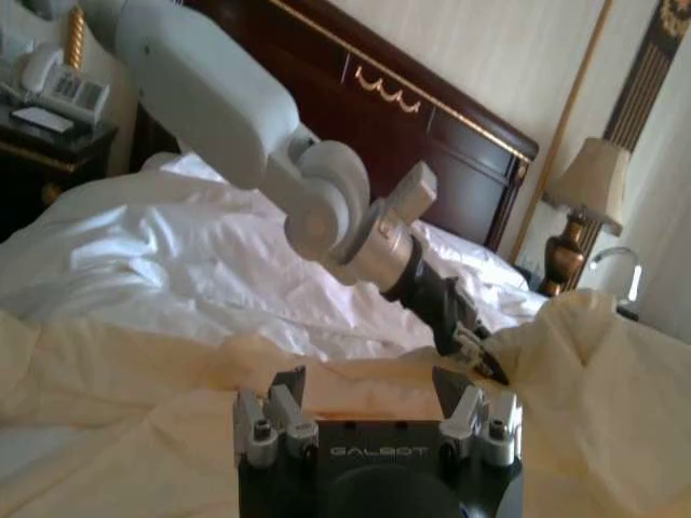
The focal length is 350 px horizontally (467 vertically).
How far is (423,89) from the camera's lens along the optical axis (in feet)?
5.499

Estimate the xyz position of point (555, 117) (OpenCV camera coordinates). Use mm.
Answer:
(1240, -661, 2088)

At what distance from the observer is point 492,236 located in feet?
6.894

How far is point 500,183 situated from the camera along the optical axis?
2033 millimetres

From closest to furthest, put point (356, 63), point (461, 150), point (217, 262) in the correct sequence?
point (217, 262) → point (356, 63) → point (461, 150)

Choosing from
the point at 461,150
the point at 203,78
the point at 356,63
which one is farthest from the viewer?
the point at 461,150

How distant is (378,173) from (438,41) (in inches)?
21.91

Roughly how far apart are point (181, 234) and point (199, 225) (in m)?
0.032

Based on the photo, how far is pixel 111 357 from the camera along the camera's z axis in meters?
0.356

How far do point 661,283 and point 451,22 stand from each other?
2546 millimetres

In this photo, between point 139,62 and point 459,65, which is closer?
point 139,62

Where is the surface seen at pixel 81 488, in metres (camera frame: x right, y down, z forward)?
(-0.192, 0.121, 0.250)

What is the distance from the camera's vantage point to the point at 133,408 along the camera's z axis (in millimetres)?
331

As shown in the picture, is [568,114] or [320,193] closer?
[320,193]

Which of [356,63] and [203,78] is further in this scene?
[356,63]

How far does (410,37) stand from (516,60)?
666 millimetres

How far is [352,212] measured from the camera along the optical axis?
0.376 metres

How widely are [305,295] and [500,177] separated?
5.620 ft

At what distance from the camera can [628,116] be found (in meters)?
2.274

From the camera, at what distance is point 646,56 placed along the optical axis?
218.3 cm

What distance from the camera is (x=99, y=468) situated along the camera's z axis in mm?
264

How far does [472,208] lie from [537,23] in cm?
80.4

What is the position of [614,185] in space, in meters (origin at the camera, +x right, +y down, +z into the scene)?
(1.466, -0.326, 1.913)
